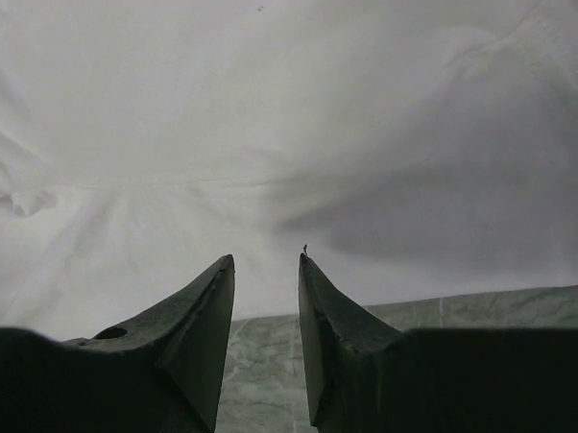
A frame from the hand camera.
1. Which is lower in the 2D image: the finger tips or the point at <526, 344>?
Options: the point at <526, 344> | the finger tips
the point at <526, 344>
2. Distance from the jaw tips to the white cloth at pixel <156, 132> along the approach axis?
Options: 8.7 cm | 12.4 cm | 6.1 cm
6.1 cm
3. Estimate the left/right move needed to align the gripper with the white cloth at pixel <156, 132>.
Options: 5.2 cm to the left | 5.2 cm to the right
5.2 cm to the left
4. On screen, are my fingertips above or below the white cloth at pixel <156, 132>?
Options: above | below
below
